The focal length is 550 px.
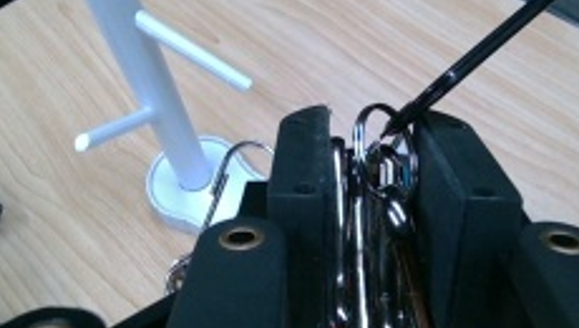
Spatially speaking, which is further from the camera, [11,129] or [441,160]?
[11,129]

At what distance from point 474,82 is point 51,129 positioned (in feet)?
0.944

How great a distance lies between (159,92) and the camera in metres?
0.255

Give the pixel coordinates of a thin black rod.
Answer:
(479, 54)

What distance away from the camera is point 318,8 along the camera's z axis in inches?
16.25

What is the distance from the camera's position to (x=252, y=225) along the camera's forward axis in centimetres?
7.7

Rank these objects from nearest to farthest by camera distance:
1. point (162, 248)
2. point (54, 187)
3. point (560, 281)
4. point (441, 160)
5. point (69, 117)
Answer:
point (560, 281) < point (441, 160) < point (162, 248) < point (54, 187) < point (69, 117)

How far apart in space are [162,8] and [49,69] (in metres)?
0.096

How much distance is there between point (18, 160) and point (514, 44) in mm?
344

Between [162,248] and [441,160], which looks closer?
[441,160]

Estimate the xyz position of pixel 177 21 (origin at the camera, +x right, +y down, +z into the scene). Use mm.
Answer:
(-86, -111, 426)

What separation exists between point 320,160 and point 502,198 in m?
0.029

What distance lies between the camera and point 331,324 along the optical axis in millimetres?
87

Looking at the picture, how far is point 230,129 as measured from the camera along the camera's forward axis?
1.189ft

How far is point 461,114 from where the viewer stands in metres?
0.341

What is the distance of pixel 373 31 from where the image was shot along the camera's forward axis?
0.391 m

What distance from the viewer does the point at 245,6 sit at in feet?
1.395

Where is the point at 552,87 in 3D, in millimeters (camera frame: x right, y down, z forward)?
(171, -50, 342)
